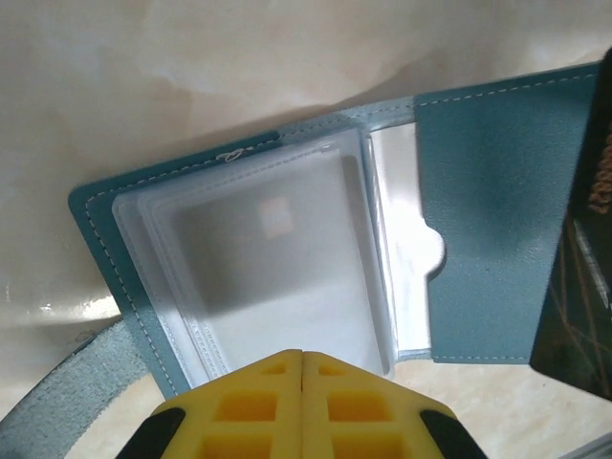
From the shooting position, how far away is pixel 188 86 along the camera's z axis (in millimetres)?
98

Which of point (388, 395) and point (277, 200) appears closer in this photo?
point (388, 395)

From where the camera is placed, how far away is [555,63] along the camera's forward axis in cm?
13.6

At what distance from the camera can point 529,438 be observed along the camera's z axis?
0.736 ft

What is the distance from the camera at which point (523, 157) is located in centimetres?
10.5

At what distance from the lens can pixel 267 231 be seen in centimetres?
10.6

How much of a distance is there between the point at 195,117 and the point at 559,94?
96 millimetres

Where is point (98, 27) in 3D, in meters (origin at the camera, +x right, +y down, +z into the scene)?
(-0.047, -0.048, 0.087)

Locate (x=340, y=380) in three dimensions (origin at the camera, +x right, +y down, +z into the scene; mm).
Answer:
(8, 30, 75)

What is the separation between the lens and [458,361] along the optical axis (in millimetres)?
146

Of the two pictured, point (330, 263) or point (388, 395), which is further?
point (330, 263)

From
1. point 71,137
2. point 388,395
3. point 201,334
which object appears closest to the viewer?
point 388,395

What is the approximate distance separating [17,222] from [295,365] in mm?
79

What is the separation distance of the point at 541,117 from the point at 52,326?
0.148m

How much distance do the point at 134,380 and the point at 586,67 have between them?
156mm

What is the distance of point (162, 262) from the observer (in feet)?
0.334

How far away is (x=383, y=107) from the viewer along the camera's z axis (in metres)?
0.112
